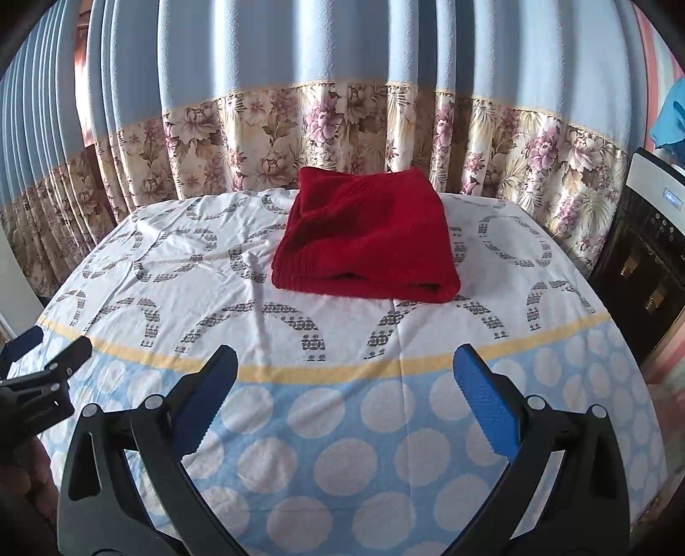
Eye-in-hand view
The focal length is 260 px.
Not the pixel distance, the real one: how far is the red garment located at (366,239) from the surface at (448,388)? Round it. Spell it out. eighteen centimetres
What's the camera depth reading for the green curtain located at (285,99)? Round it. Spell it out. no green curtain visible
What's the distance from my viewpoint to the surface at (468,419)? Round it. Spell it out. eighteen centimetres
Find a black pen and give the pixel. black pen not visible
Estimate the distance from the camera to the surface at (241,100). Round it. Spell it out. fifty-two centimetres
